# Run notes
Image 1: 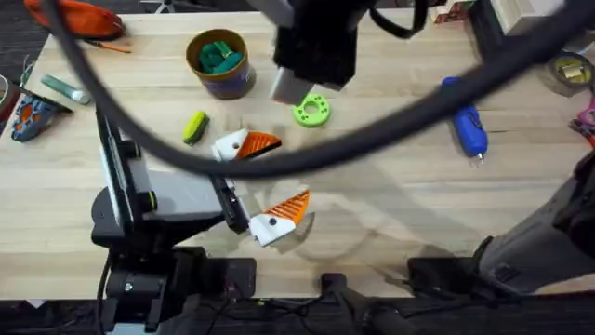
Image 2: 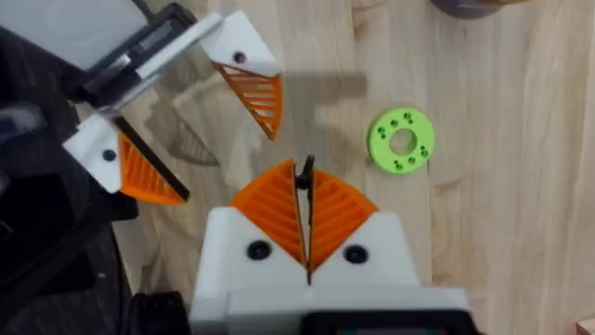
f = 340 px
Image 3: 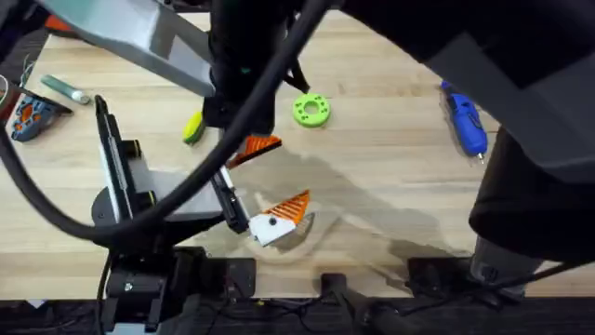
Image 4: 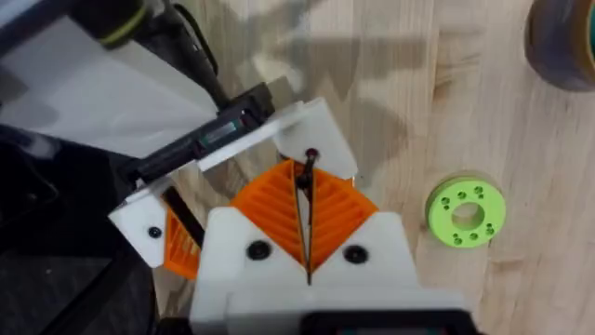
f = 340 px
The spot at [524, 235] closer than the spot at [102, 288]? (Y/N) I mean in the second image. Y
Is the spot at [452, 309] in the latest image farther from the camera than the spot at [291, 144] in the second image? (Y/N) N
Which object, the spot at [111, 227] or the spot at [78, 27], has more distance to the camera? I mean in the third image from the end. the spot at [111, 227]
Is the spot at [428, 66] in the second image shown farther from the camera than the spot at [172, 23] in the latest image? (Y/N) Y
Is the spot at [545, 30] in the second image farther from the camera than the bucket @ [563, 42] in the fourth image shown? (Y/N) Y
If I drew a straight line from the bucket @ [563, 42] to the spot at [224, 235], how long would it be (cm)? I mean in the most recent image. about 32.8 centimeters
